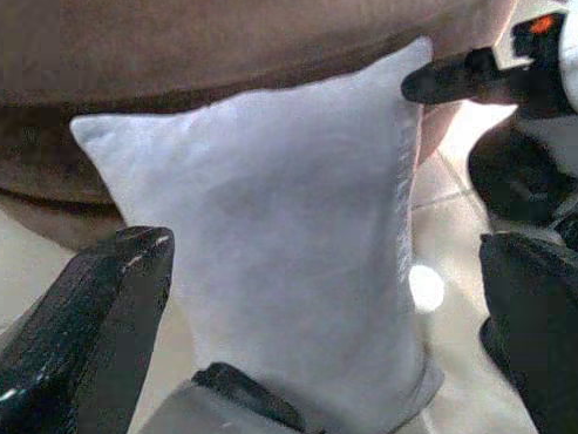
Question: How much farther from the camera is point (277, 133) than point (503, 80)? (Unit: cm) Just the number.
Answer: 4.4

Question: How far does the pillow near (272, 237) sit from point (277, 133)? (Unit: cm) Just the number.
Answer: 7.5

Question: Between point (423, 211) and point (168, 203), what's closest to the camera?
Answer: point (168, 203)

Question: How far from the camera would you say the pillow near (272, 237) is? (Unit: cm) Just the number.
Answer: 33.9

